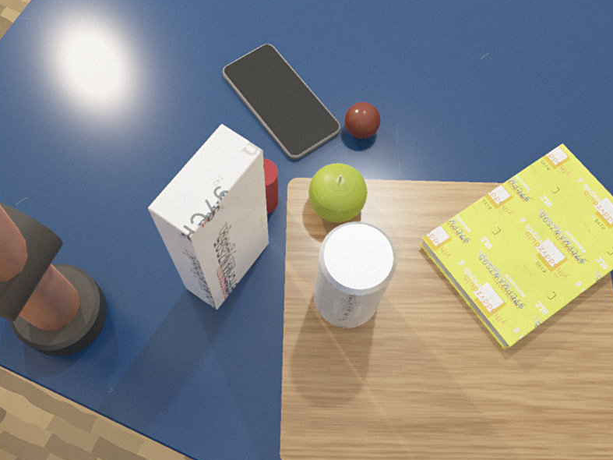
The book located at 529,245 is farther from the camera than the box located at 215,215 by 0.180 m.
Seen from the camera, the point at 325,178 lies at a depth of 0.644 m.
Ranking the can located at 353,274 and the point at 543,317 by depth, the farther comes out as the point at 543,317.
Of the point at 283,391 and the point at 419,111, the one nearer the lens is the point at 283,391.
